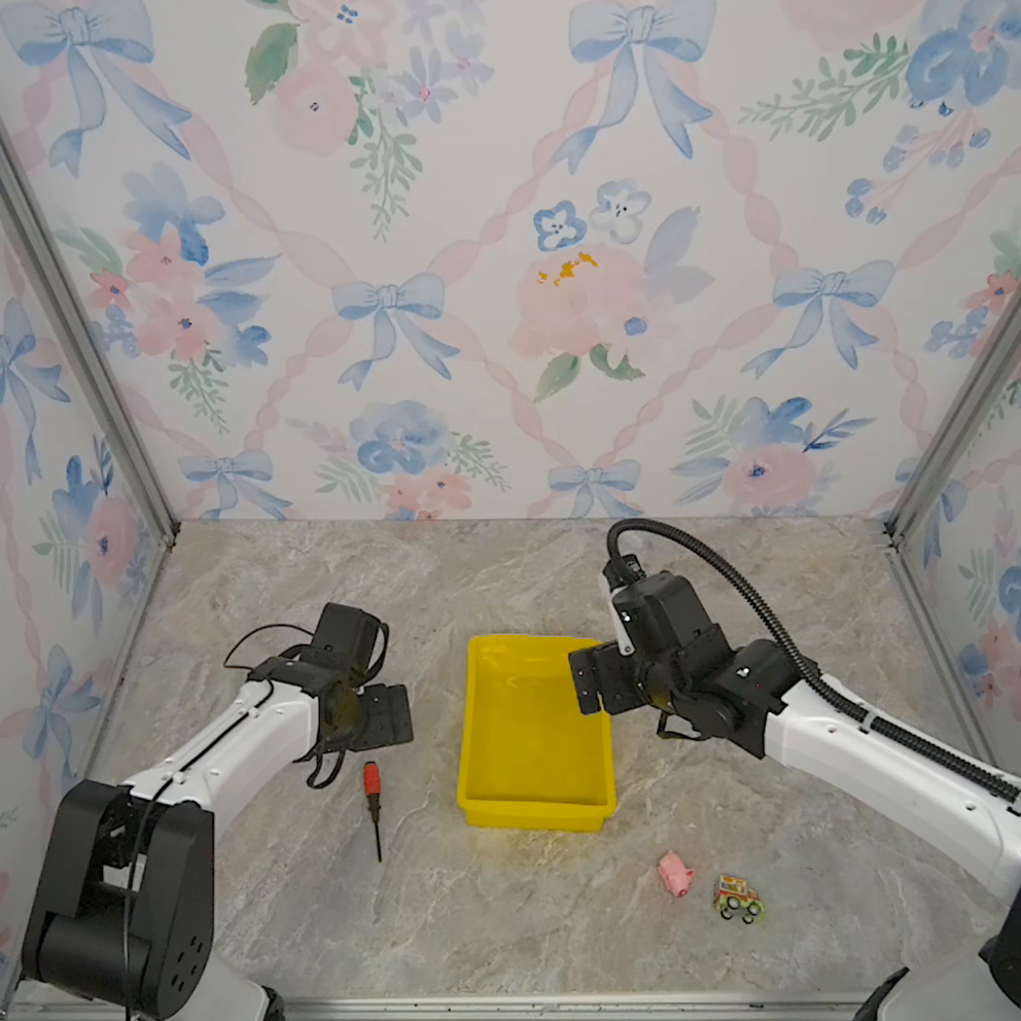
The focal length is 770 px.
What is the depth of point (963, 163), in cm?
84.2
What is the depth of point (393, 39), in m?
0.765
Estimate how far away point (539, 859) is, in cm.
88.9
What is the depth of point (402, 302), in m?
0.981
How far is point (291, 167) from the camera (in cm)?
85.3
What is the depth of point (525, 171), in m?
0.859
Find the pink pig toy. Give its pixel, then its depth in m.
(672, 870), 0.860 m
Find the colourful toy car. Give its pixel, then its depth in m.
(732, 896), 0.840 m
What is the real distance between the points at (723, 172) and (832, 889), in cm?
81.4
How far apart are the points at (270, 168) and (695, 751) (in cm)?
85.1
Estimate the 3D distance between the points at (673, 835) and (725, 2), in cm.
87.2
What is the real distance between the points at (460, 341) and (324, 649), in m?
0.498
